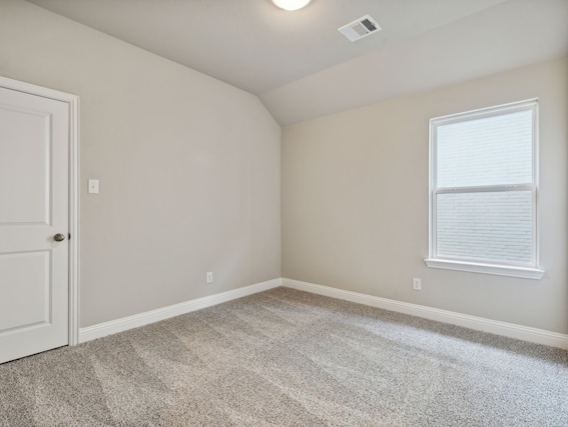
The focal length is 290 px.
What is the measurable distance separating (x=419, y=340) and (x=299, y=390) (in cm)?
128

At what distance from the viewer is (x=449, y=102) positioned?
284 centimetres

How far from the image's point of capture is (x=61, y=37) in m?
2.42

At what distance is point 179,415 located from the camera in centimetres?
160

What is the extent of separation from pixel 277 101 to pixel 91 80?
2128mm

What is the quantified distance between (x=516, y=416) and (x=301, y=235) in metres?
2.89

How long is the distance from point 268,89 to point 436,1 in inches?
84.1

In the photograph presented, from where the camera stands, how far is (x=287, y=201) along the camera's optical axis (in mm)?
4313

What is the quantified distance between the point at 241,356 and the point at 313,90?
3.01 meters

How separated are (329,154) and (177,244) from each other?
219 cm

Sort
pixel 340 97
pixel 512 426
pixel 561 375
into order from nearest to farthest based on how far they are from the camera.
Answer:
pixel 512 426 < pixel 561 375 < pixel 340 97

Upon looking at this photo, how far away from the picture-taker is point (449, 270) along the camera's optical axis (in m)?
2.85

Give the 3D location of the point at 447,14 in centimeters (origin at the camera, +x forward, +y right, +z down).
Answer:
(227, 131, -159)

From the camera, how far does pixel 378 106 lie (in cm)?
334

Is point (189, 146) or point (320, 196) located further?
point (320, 196)

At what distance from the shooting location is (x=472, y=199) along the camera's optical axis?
2.76 meters

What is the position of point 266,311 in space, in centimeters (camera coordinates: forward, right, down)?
(326, -20, 110)

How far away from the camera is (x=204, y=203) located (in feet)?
11.3

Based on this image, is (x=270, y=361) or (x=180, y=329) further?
(x=180, y=329)

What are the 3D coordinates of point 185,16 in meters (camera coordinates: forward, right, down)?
(2.39, -0.81, -1.61)

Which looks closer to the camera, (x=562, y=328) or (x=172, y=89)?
(x=562, y=328)

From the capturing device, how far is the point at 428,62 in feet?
8.89

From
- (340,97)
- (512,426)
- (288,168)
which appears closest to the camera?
(512,426)
